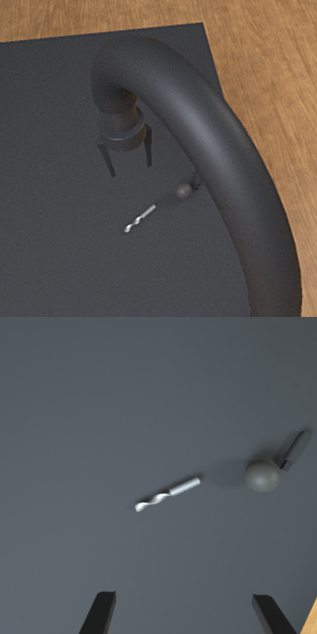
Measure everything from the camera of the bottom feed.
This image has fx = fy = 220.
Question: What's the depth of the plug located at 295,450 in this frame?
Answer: 259mm

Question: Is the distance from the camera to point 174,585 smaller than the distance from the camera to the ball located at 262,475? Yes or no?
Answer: no

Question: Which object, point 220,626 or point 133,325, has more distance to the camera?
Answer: point 220,626

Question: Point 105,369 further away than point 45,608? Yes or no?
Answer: no

